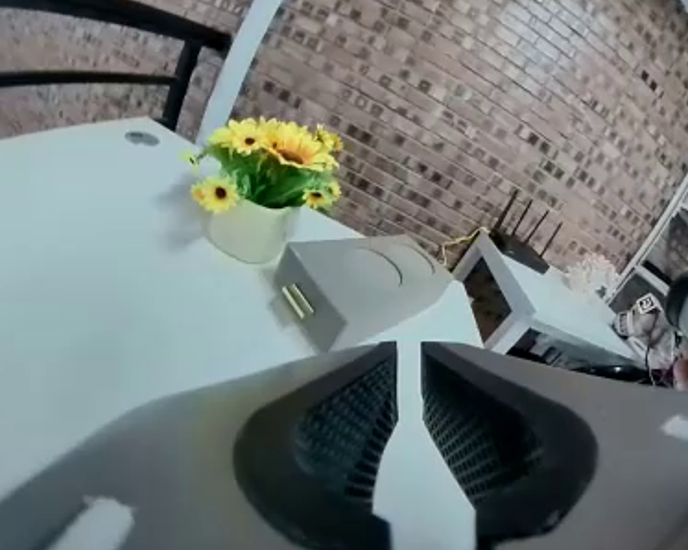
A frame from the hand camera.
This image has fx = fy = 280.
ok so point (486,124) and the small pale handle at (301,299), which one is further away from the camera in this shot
The farther one is point (486,124).
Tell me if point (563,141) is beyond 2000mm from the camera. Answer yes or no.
no
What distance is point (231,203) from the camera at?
Looks like 26.5cm.
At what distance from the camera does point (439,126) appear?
It's 94.4cm away.
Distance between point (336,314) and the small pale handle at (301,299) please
5.1cm
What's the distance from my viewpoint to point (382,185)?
Roughly 112.1cm.
